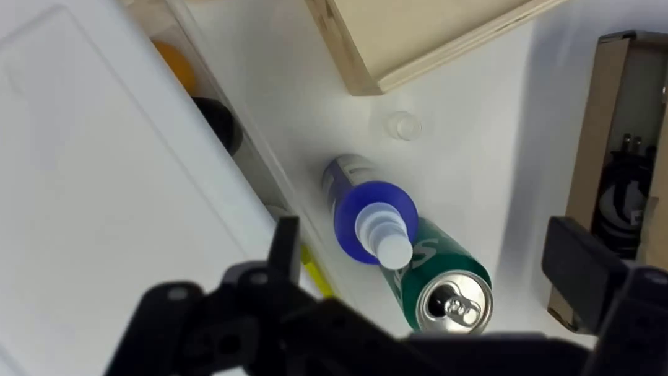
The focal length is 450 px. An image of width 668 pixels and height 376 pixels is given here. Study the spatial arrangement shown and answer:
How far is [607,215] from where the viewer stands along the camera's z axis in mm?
412

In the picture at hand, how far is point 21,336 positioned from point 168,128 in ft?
0.52

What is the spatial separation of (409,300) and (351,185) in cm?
9.2

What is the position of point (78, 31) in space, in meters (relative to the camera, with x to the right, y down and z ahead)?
(-0.138, -0.084, 0.245)

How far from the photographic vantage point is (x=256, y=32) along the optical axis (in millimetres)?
369

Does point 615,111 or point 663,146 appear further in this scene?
point 615,111

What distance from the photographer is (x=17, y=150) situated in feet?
0.84

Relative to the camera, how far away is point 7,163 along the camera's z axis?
259 mm

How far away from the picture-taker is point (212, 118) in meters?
0.35

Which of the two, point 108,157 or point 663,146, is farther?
point 663,146

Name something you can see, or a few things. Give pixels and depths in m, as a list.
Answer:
- green can (450,295): 0.306 m
- blue bottle (376,220): 0.238 m
- wooden box (432,20): 0.254 m
- white container (61,181): 0.263 m

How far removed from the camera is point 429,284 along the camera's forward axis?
11.80 inches

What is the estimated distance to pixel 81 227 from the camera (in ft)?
0.89

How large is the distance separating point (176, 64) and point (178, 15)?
0.129ft

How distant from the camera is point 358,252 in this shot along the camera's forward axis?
0.26 metres

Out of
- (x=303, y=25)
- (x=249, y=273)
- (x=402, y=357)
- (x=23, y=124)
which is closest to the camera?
(x=402, y=357)

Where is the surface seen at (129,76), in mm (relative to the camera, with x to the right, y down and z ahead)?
(-113, -62, 251)

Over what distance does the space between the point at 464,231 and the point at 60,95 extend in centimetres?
33.7
